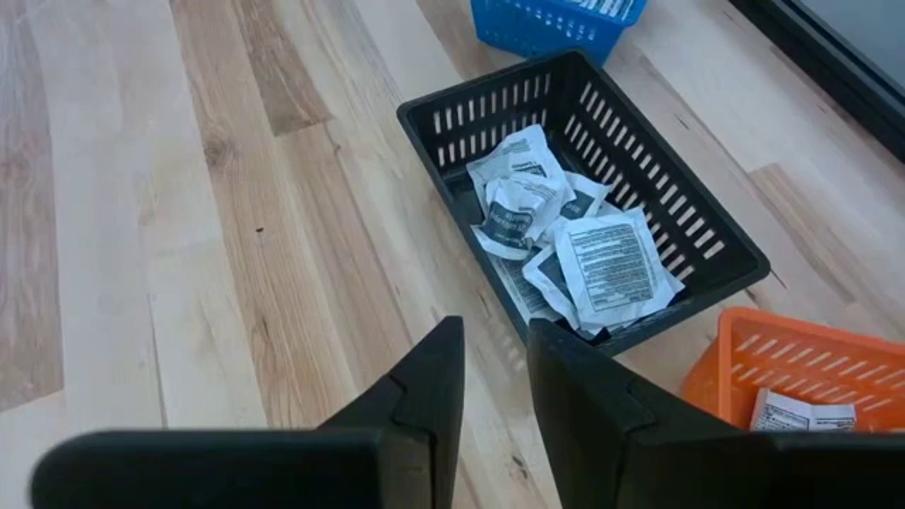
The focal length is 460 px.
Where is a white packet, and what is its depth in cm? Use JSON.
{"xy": [526, 197], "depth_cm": 24.7}
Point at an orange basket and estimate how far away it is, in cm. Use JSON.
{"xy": [822, 365], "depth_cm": 18.7}
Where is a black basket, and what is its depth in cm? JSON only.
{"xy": [555, 92], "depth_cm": 26.4}
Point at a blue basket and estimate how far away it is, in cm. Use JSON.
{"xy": [532, 27], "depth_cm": 29.5}
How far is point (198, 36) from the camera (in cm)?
33.1
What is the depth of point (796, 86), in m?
0.313
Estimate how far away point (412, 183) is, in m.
0.274
